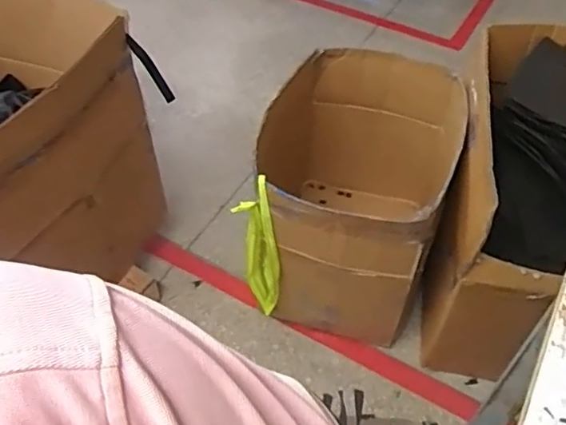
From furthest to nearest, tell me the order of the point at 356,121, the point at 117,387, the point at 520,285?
1. the point at 356,121
2. the point at 520,285
3. the point at 117,387

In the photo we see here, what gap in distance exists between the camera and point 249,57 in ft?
7.272

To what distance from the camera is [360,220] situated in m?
1.041

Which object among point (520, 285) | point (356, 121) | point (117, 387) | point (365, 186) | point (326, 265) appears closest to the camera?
point (117, 387)

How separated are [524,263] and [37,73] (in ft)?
3.861

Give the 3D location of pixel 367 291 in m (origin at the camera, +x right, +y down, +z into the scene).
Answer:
(0.179, 0.169, 1.183)

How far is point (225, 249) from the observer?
1.579m

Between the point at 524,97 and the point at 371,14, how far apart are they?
1096 millimetres

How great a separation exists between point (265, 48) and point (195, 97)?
0.350m

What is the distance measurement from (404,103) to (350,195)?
35.7cm

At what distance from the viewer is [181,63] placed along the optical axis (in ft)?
7.027

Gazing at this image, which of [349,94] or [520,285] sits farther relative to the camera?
[349,94]

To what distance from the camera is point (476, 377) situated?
1.309 m

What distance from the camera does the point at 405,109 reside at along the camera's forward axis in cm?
140.6

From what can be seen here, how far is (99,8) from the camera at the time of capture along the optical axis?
1259 mm

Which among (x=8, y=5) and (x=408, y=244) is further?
(x=8, y=5)

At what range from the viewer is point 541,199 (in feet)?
3.738

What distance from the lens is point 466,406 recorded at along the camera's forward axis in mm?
1294

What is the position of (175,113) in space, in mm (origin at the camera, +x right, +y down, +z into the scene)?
(-401, -371, 2081)

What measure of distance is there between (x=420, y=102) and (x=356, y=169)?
301mm

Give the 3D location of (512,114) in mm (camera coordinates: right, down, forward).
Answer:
(527, -225, 1284)

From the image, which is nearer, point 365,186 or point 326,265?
point 326,265

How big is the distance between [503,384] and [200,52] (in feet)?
5.599
